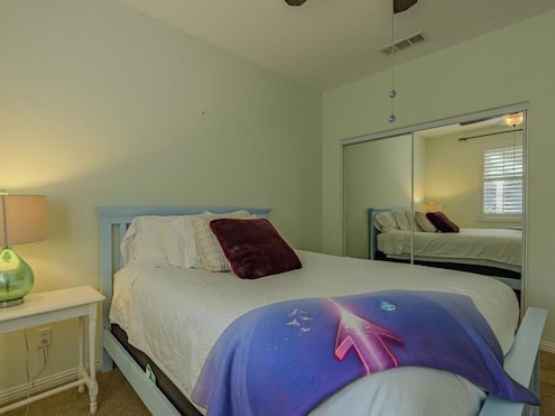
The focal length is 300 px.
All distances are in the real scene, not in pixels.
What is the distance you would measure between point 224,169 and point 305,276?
1491mm

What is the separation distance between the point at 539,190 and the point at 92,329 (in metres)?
3.25

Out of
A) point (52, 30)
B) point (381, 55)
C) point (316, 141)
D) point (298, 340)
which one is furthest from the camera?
point (316, 141)

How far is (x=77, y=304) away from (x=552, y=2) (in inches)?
145

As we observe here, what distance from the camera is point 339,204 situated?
371cm

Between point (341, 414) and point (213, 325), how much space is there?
20.3 inches

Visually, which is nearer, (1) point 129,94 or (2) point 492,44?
(1) point 129,94

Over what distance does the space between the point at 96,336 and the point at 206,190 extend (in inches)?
53.6

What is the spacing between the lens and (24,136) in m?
1.71

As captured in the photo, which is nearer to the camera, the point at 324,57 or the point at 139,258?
the point at 139,258

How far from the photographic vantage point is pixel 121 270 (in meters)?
1.86

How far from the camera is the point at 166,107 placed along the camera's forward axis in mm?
2356

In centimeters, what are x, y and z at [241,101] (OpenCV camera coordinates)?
(-36, -104, 292)

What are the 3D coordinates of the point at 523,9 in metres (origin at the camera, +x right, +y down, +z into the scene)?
(1.83, -1.48, 2.37)

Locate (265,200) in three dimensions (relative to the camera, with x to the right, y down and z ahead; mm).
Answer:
(-138, -81, 3129)

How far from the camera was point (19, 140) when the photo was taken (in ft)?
5.58

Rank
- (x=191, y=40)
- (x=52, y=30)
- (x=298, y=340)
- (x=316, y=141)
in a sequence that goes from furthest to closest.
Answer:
(x=316, y=141) → (x=191, y=40) → (x=52, y=30) → (x=298, y=340)

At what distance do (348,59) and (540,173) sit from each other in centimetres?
190

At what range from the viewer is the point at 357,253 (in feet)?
11.8

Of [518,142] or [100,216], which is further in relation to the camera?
[518,142]

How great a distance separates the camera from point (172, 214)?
2325mm

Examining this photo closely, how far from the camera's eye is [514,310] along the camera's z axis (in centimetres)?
148

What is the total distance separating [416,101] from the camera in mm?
3068
